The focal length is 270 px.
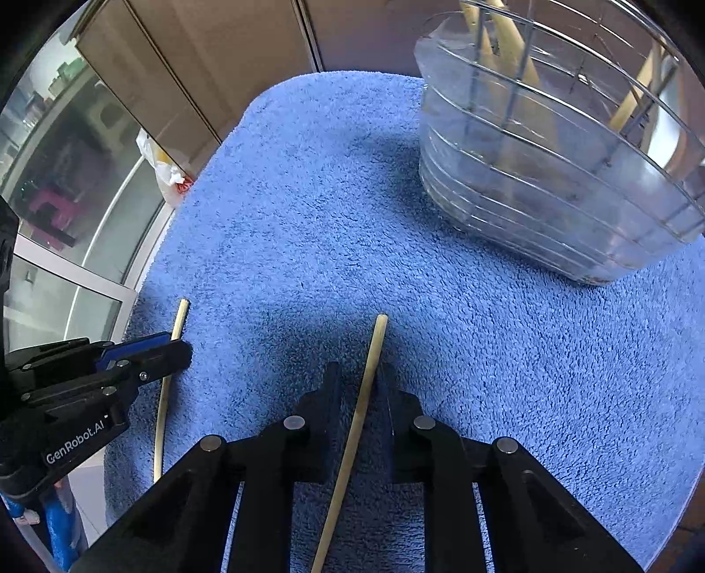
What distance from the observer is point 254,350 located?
12.7 cm

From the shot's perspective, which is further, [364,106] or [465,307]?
[364,106]

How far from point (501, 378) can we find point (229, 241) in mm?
161

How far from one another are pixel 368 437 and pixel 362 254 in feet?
0.28

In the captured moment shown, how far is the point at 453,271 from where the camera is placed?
0.406 feet

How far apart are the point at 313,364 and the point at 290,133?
0.15 m

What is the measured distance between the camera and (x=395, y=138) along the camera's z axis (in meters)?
0.15

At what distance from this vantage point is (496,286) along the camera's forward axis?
119 millimetres

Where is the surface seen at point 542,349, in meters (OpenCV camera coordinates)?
(0.088, 0.023, 0.108)

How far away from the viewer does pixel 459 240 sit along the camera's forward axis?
12.7 centimetres

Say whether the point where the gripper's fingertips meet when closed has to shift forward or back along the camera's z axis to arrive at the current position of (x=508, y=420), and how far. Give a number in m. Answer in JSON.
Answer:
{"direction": "back", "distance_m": 0.026}

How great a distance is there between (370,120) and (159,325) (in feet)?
0.63

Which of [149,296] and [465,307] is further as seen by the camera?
[149,296]

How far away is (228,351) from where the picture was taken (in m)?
0.13

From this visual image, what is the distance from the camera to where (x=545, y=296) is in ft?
0.37

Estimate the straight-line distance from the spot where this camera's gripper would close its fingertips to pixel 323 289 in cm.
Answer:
4.6

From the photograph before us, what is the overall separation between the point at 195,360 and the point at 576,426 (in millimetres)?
207

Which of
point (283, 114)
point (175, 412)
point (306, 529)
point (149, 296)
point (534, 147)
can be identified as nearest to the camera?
point (534, 147)

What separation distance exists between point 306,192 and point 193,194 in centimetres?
9.3

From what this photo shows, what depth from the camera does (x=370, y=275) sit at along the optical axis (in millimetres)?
129

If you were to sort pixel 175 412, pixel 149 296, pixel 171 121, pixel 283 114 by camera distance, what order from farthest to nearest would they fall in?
pixel 171 121 → pixel 283 114 → pixel 149 296 → pixel 175 412

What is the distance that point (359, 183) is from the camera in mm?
141

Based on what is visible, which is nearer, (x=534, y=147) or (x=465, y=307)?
(x=534, y=147)

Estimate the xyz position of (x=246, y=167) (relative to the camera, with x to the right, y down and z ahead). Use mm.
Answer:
(-77, -90, 158)

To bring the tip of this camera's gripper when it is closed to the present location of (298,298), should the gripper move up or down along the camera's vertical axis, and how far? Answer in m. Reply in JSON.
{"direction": "up", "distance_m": 0.038}

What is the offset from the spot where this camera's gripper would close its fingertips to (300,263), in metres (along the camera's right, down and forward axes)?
(-0.031, -0.055, 0.005)

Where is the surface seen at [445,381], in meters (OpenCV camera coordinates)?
(0.038, 0.036, 0.112)
